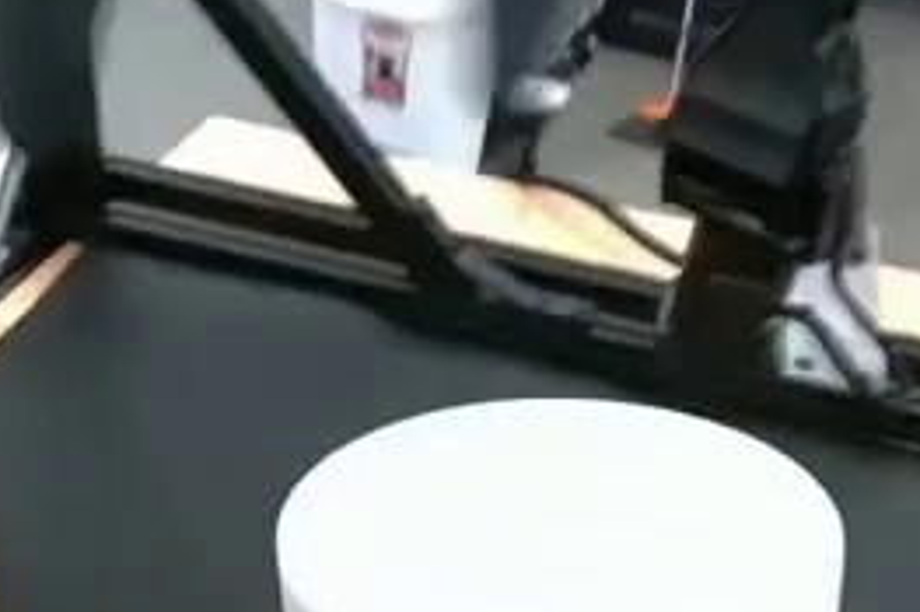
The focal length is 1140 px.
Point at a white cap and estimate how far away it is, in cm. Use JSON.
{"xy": [557, 557], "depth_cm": 9.1}
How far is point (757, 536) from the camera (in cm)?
9.2
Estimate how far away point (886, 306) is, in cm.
65.8
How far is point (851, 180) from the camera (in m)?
0.517
